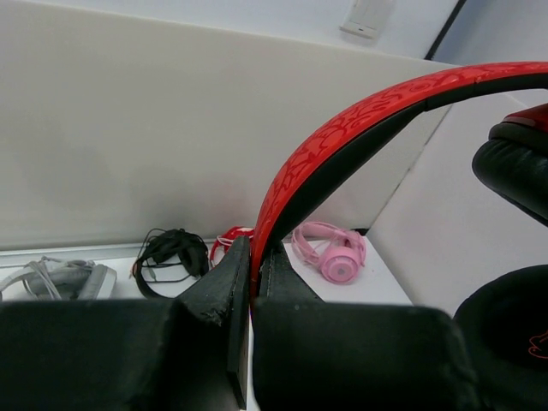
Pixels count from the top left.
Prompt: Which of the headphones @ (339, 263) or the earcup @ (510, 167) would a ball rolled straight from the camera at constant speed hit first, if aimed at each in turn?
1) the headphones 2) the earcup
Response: 2)

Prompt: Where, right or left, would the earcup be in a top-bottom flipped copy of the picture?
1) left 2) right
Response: 2)

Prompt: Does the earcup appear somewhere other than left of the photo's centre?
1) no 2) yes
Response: 2)

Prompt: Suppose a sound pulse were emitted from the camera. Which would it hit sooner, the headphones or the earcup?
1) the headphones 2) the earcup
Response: 2)

